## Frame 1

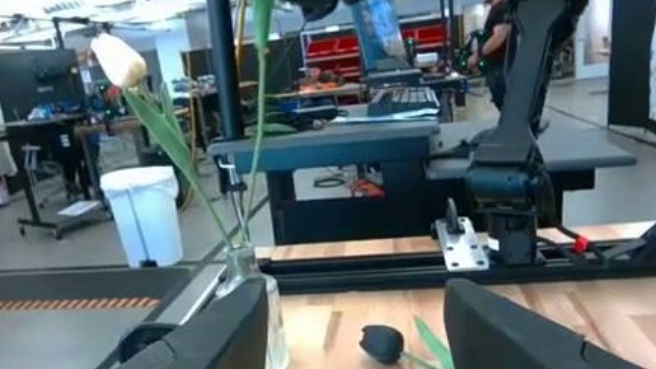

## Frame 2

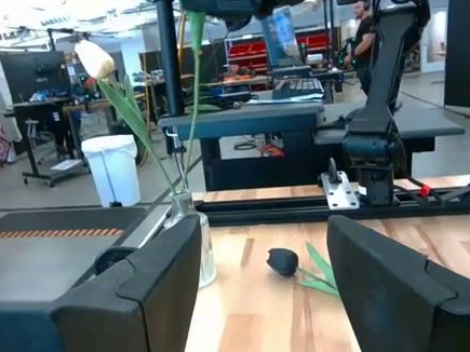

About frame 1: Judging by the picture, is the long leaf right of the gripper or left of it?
right
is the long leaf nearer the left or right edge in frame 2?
right
